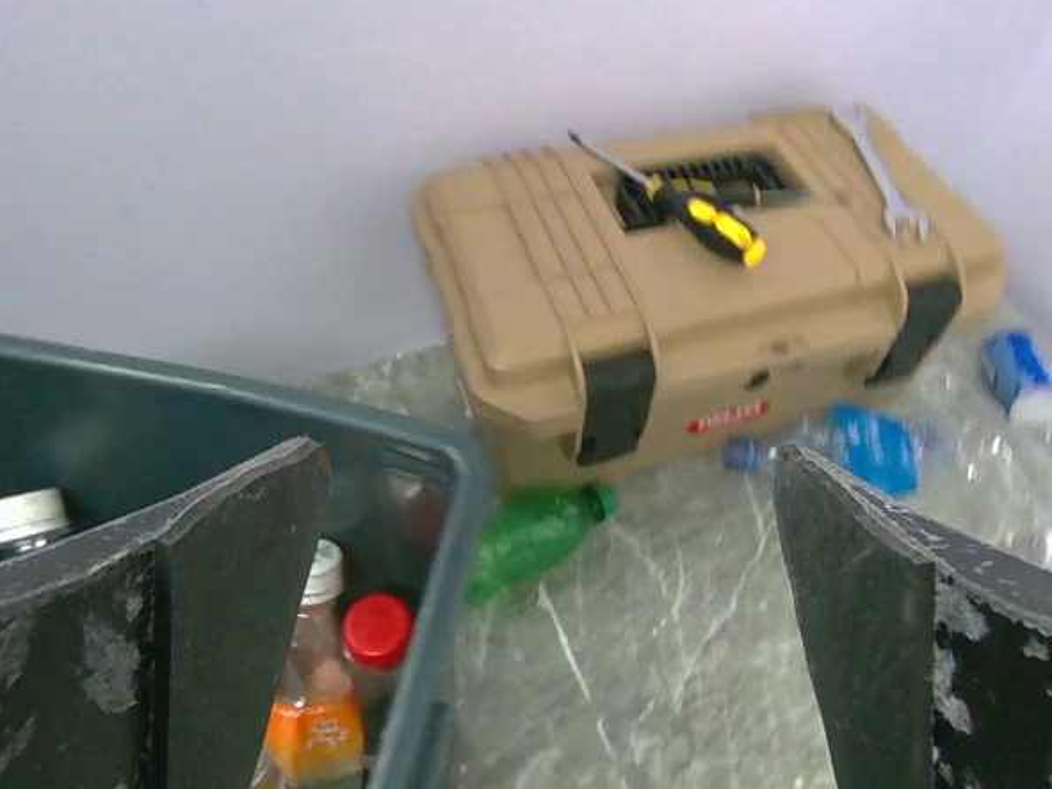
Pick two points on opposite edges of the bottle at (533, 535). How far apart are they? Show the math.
True size ≈ 6.5 cm
Opposite edges: (509, 499), (554, 565)
Size in the image = sqrt((554 - 509)^2 + (565 - 499)^2) = 80 px
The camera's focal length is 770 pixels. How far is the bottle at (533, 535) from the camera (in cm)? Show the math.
Distance = focal length * true size / size in the image = 770 * 6.5 / 80 = 62.6 cm
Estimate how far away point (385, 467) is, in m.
0.31
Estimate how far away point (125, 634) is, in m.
0.08
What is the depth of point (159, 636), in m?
0.09
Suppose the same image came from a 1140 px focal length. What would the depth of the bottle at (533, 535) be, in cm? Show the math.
Distance = focal length * true size / size in the image = 1140 * 6.5 / 80 = 92.6 cm
